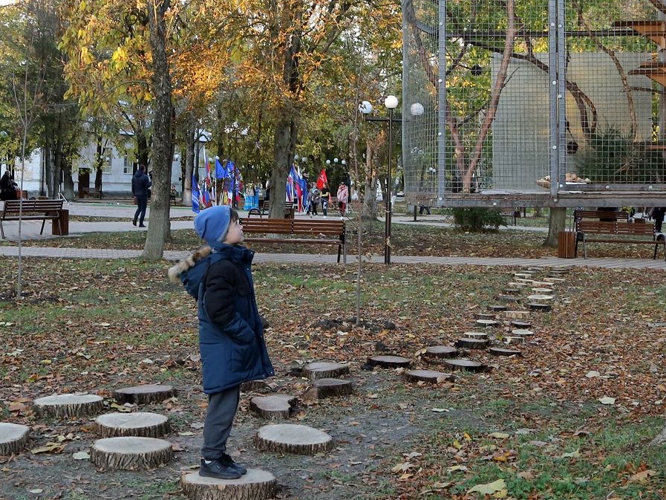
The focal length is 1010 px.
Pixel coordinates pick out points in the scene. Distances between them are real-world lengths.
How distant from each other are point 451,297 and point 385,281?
5.50ft

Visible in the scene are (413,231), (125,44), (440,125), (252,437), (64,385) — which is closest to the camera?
(440,125)

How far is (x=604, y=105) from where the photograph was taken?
17.7 feet

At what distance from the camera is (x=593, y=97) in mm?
5415

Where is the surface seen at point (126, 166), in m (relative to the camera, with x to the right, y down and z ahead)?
(-13.92, -5.69, 67.74)

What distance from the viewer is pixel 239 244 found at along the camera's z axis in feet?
17.8

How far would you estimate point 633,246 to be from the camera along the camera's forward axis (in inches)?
944

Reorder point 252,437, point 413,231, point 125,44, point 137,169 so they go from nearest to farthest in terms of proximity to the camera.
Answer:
point 252,437
point 125,44
point 413,231
point 137,169

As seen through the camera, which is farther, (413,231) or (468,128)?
(413,231)

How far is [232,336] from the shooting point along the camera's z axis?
525cm

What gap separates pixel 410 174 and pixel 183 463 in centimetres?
207

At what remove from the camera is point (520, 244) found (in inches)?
926

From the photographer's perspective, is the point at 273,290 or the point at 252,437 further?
the point at 273,290

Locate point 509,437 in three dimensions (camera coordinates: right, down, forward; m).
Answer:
(1.07, 1.13, 6.30)

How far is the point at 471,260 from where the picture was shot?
62.0ft

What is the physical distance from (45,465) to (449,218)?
3278 centimetres

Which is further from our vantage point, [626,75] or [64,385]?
[64,385]

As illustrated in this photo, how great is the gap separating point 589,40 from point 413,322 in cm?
588

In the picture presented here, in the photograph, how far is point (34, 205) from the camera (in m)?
23.0

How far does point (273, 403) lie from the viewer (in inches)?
274

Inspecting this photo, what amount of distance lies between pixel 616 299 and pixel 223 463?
8.94m

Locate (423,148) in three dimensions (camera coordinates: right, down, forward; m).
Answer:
(0.50, -0.56, 5.59)

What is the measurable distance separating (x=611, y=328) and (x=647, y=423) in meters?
4.47
